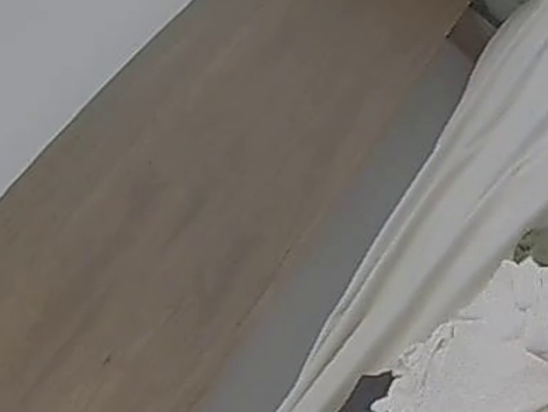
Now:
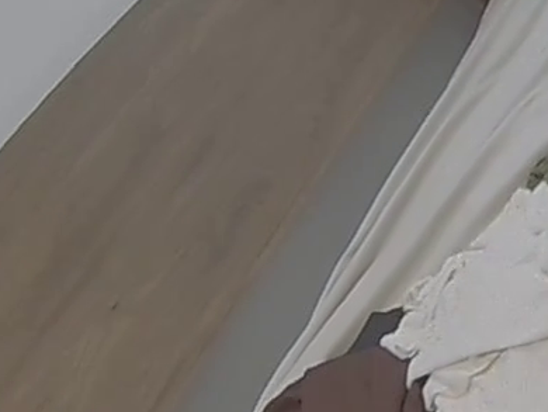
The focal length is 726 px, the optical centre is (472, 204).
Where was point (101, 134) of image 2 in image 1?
[96, 188]
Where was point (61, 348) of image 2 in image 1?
[54, 399]
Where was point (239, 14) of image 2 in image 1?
[233, 71]
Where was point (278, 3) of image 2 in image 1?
[271, 60]
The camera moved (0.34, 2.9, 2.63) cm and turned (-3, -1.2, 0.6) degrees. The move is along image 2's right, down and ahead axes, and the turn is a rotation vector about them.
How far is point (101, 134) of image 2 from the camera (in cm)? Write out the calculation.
In image 1: (96, 188)
Lens distortion: too large to triangulate
Estimated depth ≈ 95.3 cm
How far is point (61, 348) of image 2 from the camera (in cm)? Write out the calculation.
In image 1: (54, 399)
Lens distortion: too large to triangulate
Estimated depth ≈ 84.3 cm
